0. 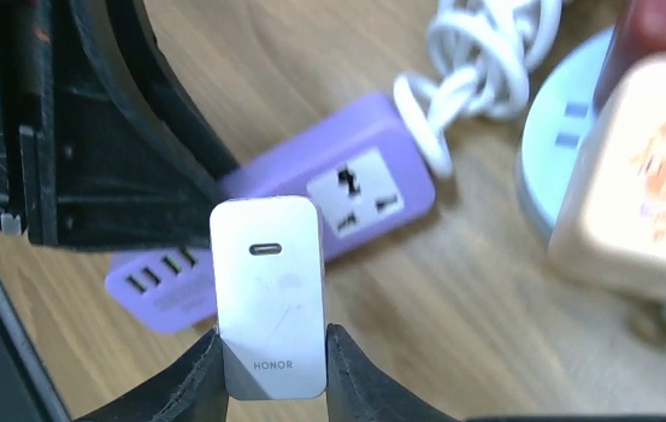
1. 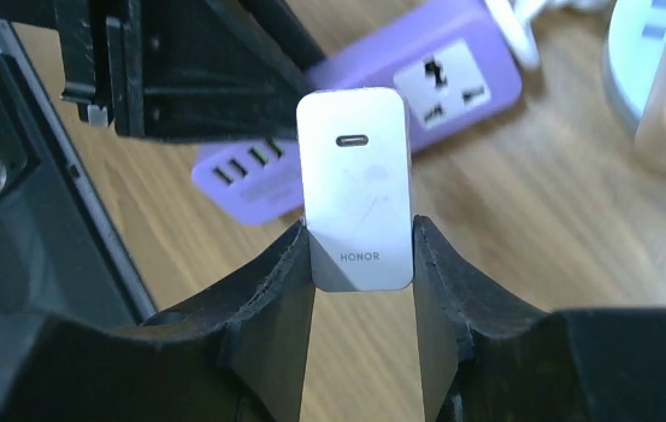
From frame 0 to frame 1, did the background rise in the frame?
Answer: yes
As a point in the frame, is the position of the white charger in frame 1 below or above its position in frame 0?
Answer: above
